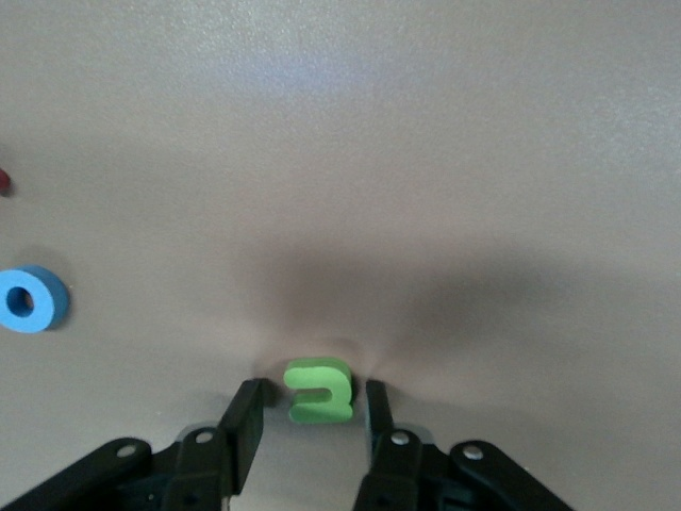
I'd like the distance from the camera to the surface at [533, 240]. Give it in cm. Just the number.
14.0
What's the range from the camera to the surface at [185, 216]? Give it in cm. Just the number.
14.5
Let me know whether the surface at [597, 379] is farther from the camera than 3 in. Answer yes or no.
Yes.
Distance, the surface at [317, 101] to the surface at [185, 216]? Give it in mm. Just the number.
61
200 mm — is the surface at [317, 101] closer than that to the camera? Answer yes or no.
Yes.
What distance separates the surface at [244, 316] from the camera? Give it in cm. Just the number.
15.3
